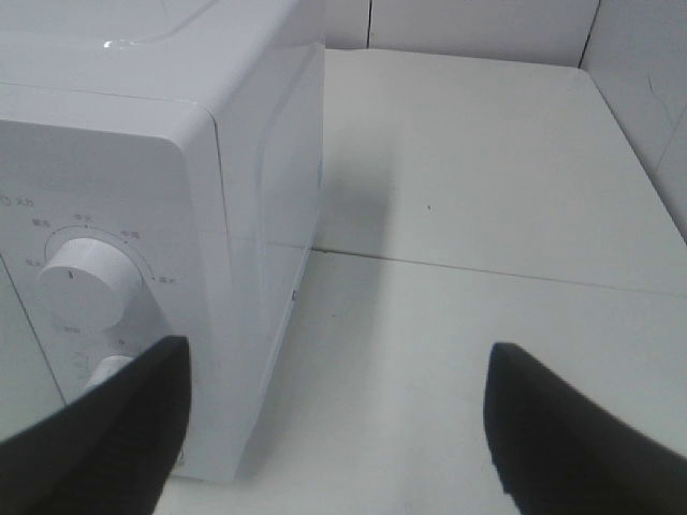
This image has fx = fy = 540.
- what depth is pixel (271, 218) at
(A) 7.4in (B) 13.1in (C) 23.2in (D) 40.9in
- B
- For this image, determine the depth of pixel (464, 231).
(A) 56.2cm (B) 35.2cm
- A
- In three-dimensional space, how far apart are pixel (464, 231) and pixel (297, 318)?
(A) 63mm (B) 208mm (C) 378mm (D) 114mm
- B
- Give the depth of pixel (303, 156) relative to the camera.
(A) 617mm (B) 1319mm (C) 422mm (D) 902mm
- C
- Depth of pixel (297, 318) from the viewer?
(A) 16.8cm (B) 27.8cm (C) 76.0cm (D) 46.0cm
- D
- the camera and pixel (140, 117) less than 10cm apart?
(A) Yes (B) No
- B
